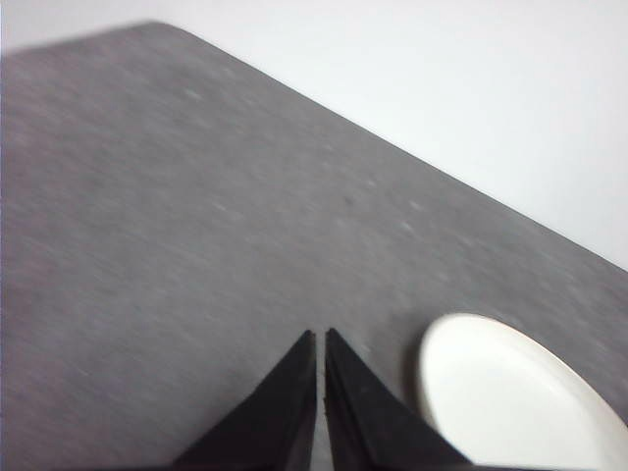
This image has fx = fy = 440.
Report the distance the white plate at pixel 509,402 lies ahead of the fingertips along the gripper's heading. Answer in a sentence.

Measured along the approach axis, the fingertips are short of the white plate at pixel 509,402 by 16.5 cm.

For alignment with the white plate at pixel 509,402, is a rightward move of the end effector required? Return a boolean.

True

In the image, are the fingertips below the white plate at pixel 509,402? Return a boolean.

False.

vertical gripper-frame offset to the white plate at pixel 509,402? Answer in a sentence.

The up/down move of the end effector in its own frame that lines it up with the white plate at pixel 509,402 is 16.3 cm down.

